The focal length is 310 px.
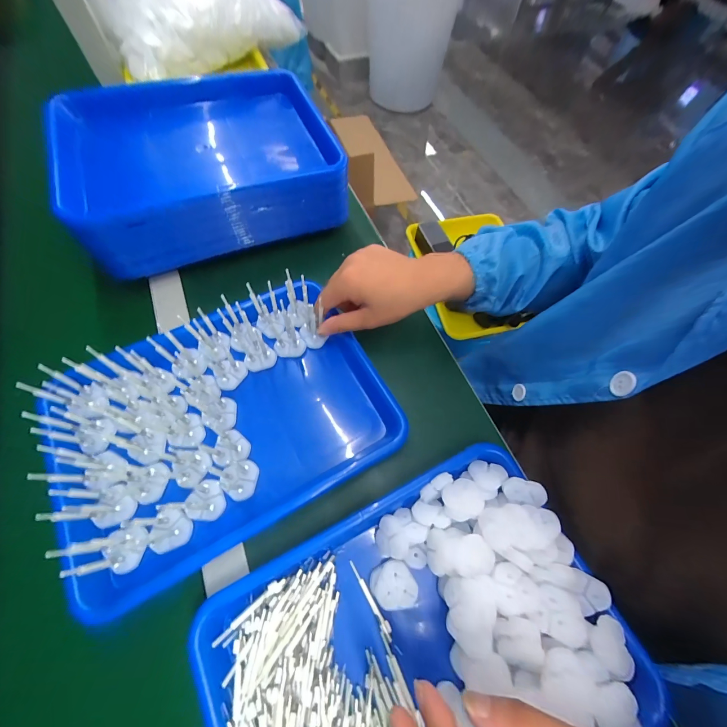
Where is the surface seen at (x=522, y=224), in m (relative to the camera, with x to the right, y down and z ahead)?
(0.181, -0.159, 0.358)

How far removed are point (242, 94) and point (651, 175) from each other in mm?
548

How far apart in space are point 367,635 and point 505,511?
165 mm

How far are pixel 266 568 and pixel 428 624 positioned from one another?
0.15 meters

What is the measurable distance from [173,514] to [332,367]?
0.718ft

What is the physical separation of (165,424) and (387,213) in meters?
1.38

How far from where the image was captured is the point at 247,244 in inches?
17.18

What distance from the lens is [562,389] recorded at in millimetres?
308

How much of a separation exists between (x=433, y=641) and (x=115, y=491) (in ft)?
1.06

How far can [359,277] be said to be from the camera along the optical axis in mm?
333

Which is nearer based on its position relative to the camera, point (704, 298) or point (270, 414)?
point (704, 298)

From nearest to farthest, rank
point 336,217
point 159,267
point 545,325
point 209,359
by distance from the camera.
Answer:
point 545,325 < point 209,359 < point 159,267 < point 336,217

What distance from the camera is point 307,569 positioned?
29.2 centimetres

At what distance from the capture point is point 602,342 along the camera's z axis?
26.6cm

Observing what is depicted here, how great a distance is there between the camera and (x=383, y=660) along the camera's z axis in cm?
27.1

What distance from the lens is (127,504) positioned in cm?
30.1

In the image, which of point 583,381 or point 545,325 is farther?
point 545,325

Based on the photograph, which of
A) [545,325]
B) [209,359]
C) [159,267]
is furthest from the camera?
[159,267]

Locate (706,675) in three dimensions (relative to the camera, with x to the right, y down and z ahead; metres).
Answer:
(0.243, 0.221, 0.224)

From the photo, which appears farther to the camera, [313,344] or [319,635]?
[313,344]

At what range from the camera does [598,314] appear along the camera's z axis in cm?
26.5

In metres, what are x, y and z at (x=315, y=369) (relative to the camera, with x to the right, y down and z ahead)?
(-0.060, 0.007, 0.396)

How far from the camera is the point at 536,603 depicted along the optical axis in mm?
262
